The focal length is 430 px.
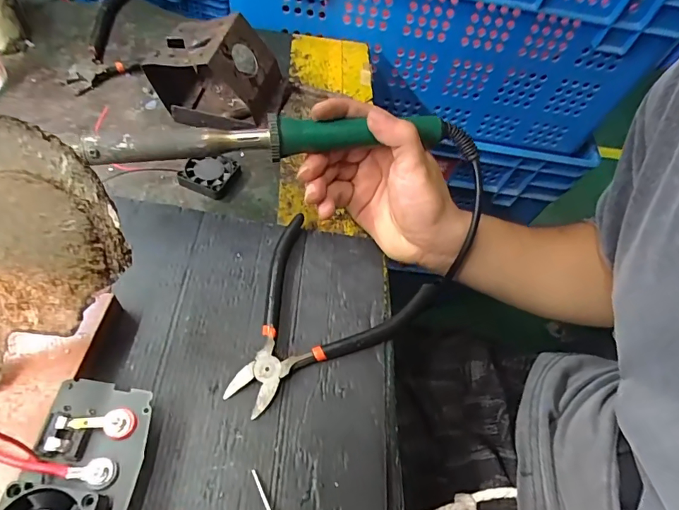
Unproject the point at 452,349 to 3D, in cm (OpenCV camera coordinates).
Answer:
(11.3, 9.4, 43.5)

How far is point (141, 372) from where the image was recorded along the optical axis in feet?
0.899

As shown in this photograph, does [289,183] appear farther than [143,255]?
Yes

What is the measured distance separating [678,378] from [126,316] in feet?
1.114

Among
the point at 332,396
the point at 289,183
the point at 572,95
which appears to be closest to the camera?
the point at 332,396

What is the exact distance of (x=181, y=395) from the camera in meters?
0.271

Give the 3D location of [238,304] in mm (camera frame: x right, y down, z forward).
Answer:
(-72, 36, 313)

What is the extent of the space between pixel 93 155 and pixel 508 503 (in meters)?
0.379

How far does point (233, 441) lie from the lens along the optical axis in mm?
261

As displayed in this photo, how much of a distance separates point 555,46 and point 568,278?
32.3 centimetres

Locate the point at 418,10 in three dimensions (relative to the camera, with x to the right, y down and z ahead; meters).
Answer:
(0.092, -0.285, 0.507)

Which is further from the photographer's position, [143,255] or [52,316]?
[143,255]

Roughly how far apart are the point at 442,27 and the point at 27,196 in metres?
0.491

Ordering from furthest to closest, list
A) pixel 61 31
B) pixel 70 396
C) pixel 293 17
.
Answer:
pixel 293 17
pixel 61 31
pixel 70 396

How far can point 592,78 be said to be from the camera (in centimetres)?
56.5

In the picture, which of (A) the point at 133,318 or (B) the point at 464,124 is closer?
(A) the point at 133,318

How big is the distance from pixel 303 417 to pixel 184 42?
0.331 metres

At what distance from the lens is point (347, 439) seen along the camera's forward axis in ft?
0.887

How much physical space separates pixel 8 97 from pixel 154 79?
138 mm

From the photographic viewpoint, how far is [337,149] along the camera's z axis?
0.316 m

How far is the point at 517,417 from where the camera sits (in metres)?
0.379

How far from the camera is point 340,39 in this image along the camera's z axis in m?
0.532

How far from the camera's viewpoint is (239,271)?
1.069 feet
